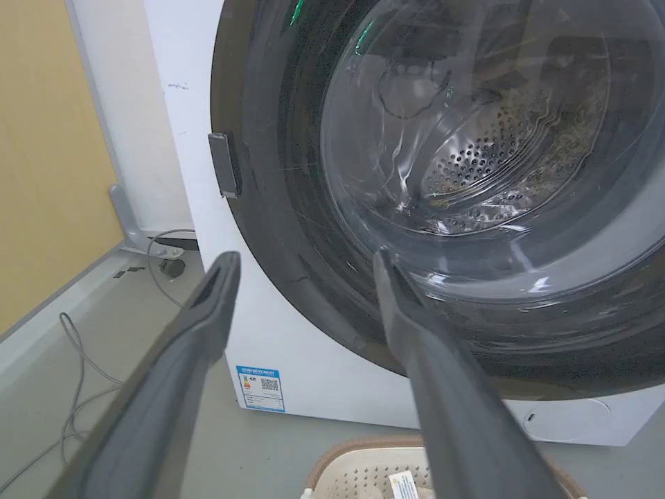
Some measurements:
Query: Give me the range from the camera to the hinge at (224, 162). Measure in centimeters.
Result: Around 29.2 centimeters.
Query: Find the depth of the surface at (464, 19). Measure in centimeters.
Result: Around 27.5 centimeters.
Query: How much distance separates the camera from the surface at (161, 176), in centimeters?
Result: Around 95.9 centimeters.
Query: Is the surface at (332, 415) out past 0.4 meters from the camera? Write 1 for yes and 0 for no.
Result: 1
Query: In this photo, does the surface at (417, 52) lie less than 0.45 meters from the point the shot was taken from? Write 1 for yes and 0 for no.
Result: 1
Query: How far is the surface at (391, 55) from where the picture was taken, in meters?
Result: Around 0.300 meters.
